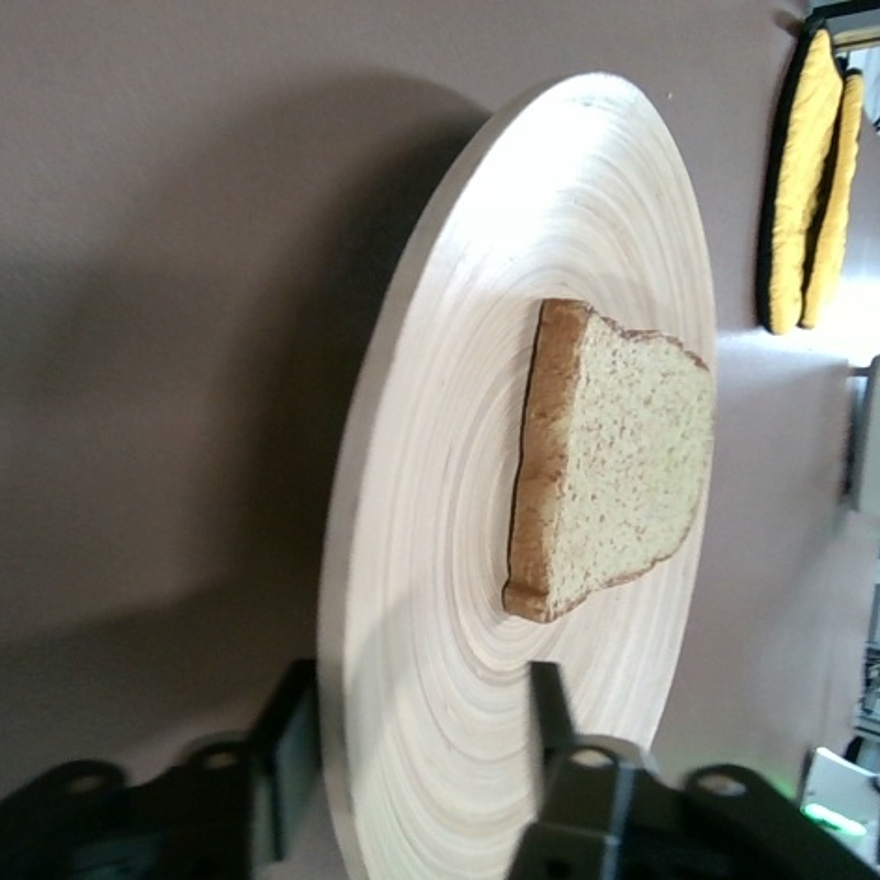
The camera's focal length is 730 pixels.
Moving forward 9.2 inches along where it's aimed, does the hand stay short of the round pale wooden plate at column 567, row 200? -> no
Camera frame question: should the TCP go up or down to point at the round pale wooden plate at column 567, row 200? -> up
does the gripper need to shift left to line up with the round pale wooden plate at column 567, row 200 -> no
